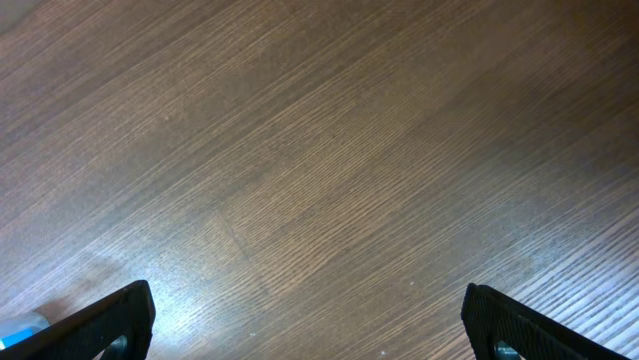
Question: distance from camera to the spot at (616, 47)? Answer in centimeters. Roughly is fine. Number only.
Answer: 29

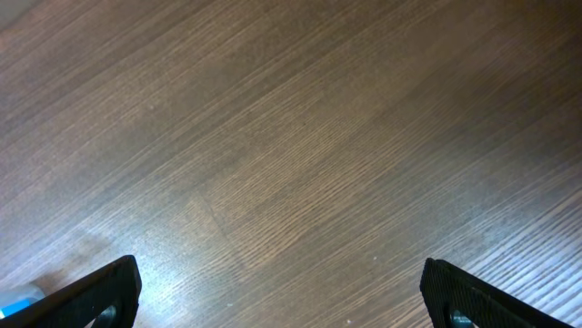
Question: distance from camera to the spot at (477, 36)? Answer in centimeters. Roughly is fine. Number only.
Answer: 30

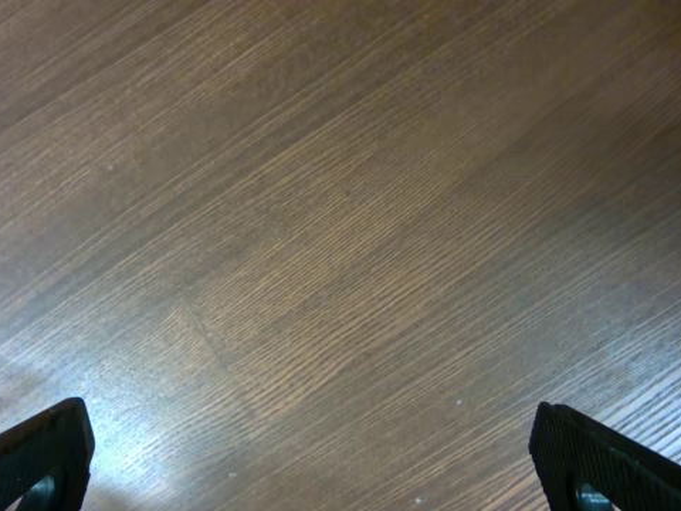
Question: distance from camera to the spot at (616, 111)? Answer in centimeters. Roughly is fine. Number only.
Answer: 30

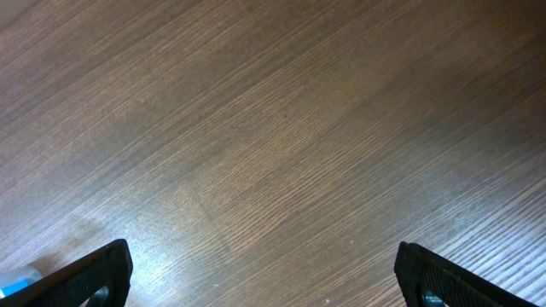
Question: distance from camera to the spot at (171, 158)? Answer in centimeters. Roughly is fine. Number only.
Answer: 31

